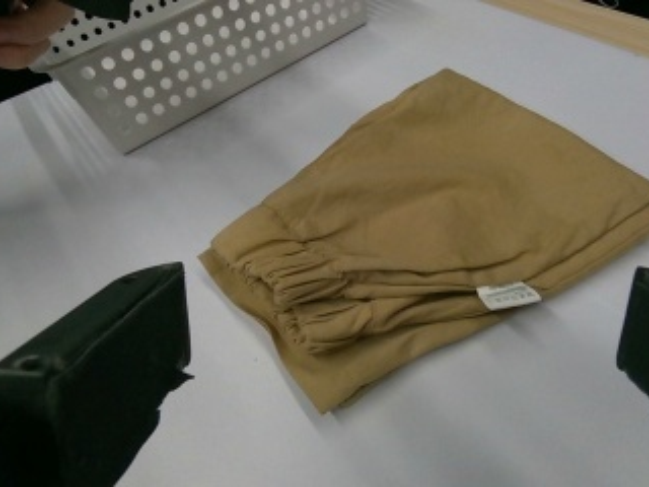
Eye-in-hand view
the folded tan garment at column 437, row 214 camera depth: 24.5 centimeters
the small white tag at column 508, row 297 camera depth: 20.4 centimeters
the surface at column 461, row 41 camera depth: 39.1 centimeters
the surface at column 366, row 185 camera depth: 25.9 centimeters
